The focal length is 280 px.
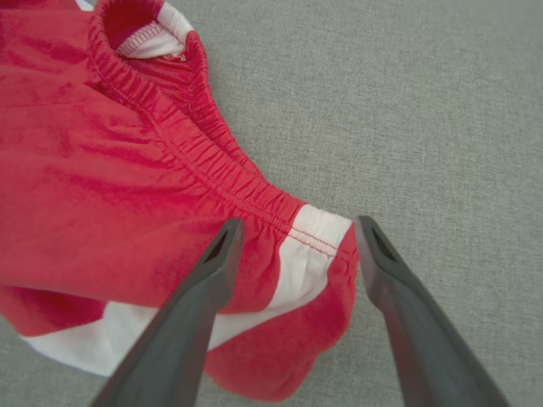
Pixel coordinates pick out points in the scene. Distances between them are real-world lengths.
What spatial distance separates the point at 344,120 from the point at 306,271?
0.331 feet

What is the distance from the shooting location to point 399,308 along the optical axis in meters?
0.071

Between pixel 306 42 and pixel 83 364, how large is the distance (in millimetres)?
216

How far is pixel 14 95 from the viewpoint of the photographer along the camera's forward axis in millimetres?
133

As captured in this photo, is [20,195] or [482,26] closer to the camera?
[20,195]

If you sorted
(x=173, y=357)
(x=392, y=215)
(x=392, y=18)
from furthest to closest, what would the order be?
1. (x=392, y=18)
2. (x=392, y=215)
3. (x=173, y=357)

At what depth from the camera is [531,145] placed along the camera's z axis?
168 millimetres

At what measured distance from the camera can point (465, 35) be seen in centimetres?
19.5

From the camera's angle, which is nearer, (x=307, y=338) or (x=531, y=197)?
(x=307, y=338)

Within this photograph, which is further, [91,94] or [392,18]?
[392,18]

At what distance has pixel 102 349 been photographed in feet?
0.391

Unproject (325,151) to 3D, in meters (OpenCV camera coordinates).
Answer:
(0.032, -0.031, 0.163)

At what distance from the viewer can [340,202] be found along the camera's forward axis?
15.5 cm

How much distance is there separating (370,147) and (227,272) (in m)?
0.121

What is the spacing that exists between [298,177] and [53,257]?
0.115m

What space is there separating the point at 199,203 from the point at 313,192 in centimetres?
6.3

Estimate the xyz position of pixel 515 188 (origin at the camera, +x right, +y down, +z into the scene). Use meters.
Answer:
(0.149, -0.009, 0.160)

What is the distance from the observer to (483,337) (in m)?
0.138

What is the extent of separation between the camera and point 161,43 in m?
0.166

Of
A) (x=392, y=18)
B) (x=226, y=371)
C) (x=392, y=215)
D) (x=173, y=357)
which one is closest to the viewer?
(x=173, y=357)

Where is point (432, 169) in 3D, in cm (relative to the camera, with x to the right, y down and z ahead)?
(9.7, -2.0, 16.2)

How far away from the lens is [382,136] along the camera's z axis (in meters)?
0.167
